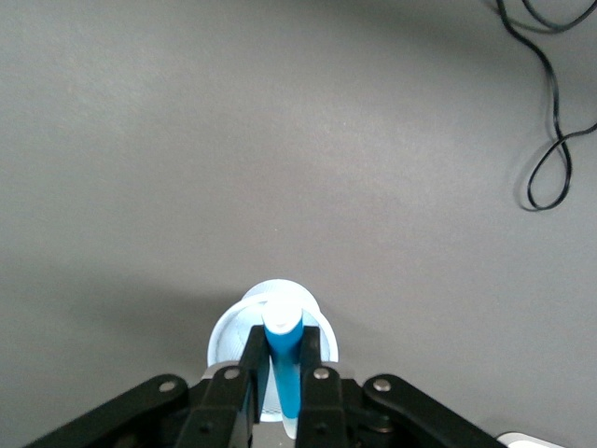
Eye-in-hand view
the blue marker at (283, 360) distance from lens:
5.8 inches.
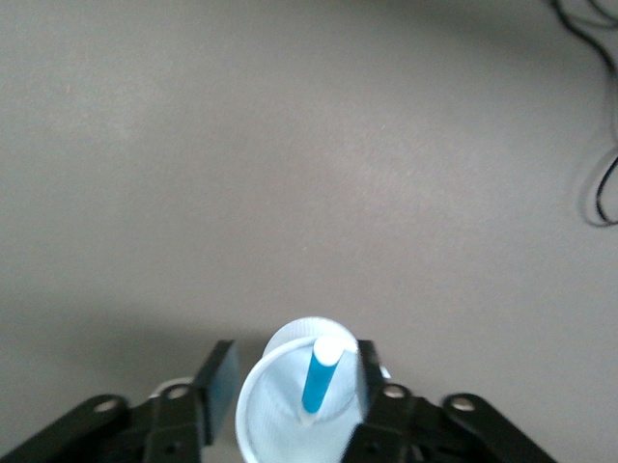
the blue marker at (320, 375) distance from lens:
6.4 inches.
